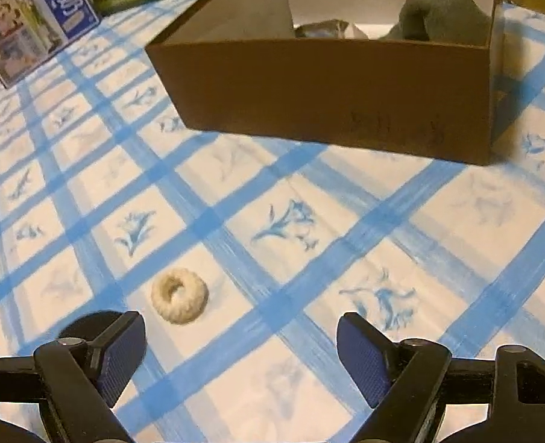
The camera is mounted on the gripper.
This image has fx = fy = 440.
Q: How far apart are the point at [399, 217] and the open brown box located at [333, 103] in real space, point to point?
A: 0.117 meters
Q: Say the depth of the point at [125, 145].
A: 0.543 meters
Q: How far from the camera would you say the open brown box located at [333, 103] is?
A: 0.388 meters
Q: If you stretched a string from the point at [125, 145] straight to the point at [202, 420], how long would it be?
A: 0.371 meters
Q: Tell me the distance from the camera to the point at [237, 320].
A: 0.339 meters
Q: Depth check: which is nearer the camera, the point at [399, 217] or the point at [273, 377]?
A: the point at [273, 377]
